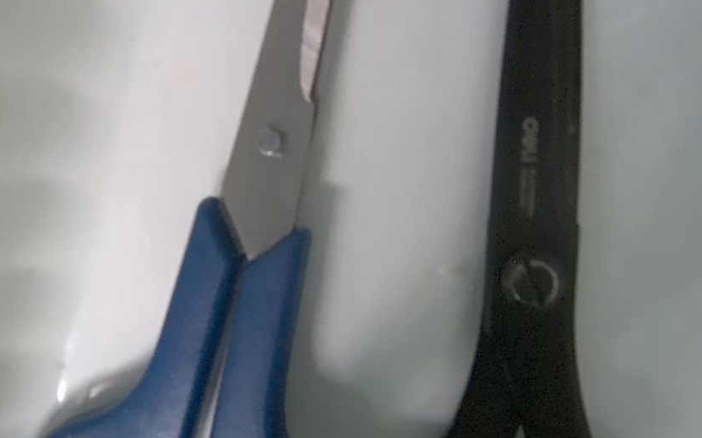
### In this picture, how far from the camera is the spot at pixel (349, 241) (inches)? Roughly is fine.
4in

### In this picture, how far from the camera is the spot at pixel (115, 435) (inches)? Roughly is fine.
4in

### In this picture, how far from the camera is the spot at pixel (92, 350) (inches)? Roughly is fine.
4in

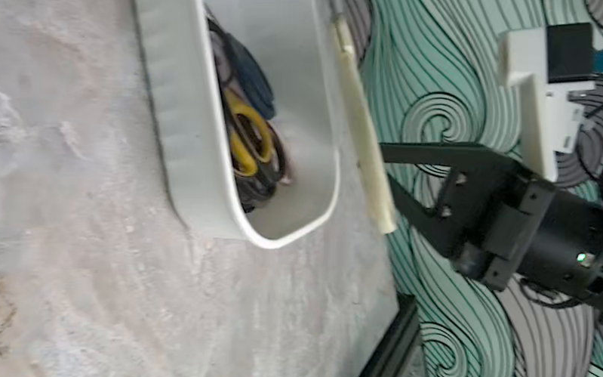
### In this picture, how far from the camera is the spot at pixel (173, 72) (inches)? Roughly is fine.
13in

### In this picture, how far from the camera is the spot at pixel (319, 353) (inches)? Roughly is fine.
21in

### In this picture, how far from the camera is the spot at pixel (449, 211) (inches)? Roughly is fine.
13in

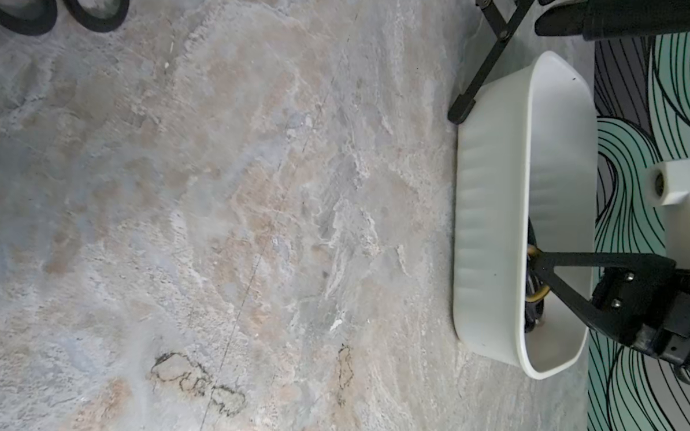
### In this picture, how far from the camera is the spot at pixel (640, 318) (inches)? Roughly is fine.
12in

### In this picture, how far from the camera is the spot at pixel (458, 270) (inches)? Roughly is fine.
13in

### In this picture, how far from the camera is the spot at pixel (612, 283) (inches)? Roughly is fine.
13in

